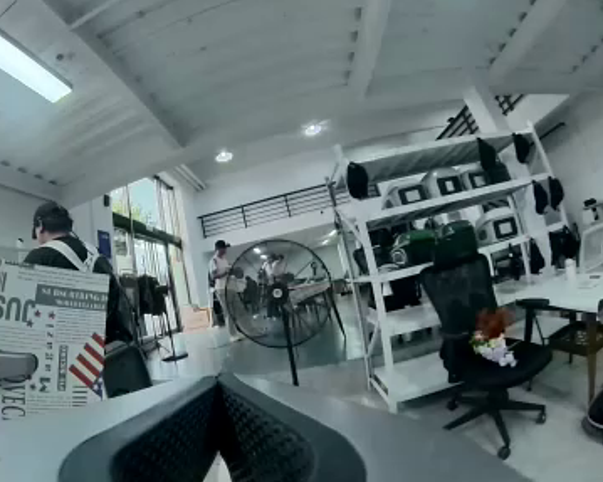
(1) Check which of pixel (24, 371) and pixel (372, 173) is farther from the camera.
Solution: pixel (372, 173)
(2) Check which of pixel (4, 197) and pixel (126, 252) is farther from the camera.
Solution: pixel (126, 252)
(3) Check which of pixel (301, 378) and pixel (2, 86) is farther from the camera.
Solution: pixel (301, 378)
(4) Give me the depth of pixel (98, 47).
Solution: 1.06 m
